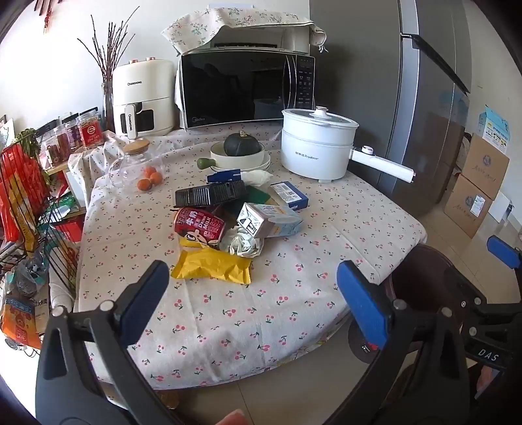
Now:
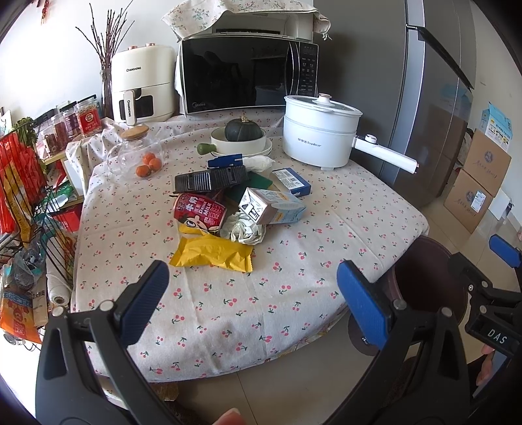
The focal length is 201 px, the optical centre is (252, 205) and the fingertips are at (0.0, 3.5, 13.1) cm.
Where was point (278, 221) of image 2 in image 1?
[276, 235]
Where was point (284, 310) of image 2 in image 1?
[281, 320]
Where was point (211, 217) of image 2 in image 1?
[210, 231]
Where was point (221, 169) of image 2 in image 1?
[219, 184]
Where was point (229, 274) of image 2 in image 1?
[228, 285]
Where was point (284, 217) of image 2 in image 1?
[282, 230]
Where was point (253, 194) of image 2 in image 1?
[250, 209]
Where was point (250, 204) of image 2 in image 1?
[248, 218]
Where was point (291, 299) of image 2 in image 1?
[288, 309]
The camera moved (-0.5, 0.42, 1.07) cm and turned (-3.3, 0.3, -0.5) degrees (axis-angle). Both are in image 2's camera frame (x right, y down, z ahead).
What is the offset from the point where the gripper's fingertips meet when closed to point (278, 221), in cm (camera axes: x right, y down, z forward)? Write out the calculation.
In image 1: (276, 235)
Lens distortion: small
Without the rotation = (276, 235) rotated by (3.3, -0.3, 0.5) degrees = (275, 223)
Parallax in x = 275 - 278 = -3 px, too small to triangulate
Depth ≈ 31.7 cm
Right of the camera = (x - centre x) * depth / focal length = (278 - 252) * 31.7 / 201 = 4.1 cm
Down from the camera = (y - centre y) * depth / focal length = (221 - 205) * 31.7 / 201 = 2.5 cm
Offset = (right, down, depth) - fingertips = (4.1, 2.5, 31.7) - (0.0, 3.5, 13.1) = (4.1, -1.0, 18.6) cm
Between the fingers? no
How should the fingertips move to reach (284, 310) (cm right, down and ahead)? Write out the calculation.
In image 1: (281, 320)
Lens distortion: too large to triangulate
Depth ≈ 23.2 cm
Right of the camera ≈ 4.1 cm
Down from the camera ≈ 13.5 cm
Offset = (right, down, depth) - fingertips = (4.1, 13.5, 23.2) - (0.0, 3.5, 13.1) = (4.1, 10.0, 10.1) cm
Between the fingers? no
